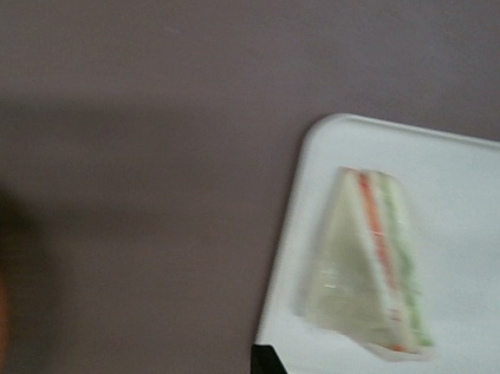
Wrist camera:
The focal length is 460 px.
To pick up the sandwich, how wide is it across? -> 9.8 cm.
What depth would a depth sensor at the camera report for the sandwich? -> 41.5 cm.
